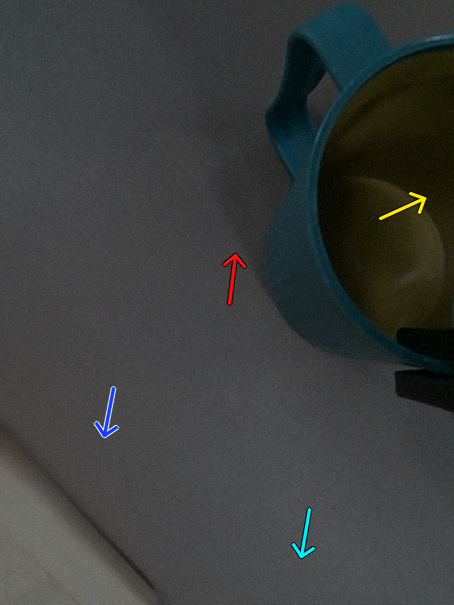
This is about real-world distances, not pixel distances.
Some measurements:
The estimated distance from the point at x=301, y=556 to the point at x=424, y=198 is 166 mm.
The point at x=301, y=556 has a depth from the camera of 254 mm.
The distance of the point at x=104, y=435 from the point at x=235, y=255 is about 92 mm.
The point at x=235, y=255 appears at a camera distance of 227 mm.
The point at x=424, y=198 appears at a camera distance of 206 mm.
